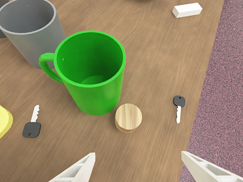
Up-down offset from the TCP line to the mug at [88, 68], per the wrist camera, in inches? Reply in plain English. On the wrist cam picture, the mug at [88, 68] is away from where the fingers aim, vertically, by 3.6 in up.
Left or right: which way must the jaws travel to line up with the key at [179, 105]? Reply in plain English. In this image, the key at [179, 105] sits on the gripper's right.
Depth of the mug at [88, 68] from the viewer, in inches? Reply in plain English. The mug at [88, 68] appears at a camera distance of 9.3 in.
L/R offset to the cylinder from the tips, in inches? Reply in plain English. The off-center distance of the cylinder from the gripper centerline is 0.3 in to the left.
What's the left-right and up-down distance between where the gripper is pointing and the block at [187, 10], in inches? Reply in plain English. To line the gripper up with the block at [187, 10], it should move 5.4 in to the right and 9.7 in up.
